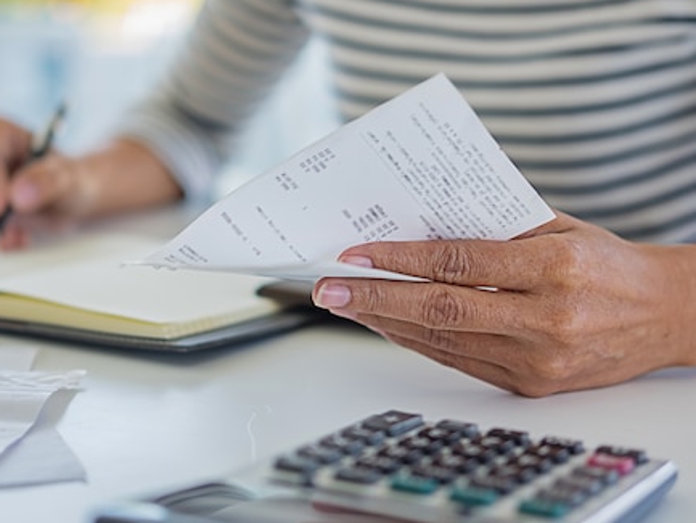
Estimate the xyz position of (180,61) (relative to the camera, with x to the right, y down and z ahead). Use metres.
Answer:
(-0.20, -0.24, 1.57)

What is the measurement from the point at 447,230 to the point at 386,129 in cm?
7

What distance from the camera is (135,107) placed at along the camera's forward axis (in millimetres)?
1592

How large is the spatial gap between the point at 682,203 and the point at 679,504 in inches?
26.2

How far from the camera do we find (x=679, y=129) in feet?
3.84

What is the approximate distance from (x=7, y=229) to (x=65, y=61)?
287 cm

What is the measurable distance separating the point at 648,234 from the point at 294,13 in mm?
481

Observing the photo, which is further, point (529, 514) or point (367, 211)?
point (367, 211)

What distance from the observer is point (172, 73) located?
1586mm

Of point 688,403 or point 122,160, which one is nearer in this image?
point 688,403

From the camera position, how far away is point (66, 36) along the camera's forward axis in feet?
12.9

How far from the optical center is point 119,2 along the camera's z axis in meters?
8.04

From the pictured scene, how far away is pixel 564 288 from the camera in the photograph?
716 mm

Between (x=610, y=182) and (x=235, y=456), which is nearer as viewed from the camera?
(x=235, y=456)

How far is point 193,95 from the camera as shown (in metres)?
1.57

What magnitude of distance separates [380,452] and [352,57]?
2.75 ft

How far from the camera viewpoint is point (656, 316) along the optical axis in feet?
2.51

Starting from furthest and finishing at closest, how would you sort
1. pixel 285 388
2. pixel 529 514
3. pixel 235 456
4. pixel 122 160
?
pixel 122 160
pixel 285 388
pixel 235 456
pixel 529 514

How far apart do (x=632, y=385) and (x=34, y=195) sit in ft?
2.22

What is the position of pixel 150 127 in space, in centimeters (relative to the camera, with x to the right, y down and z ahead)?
(-23, -15, 154)

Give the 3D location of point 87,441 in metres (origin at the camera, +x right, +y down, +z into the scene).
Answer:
(-0.13, 0.09, 0.65)

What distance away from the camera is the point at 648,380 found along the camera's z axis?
0.79 meters

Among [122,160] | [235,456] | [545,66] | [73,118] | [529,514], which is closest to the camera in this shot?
[529,514]
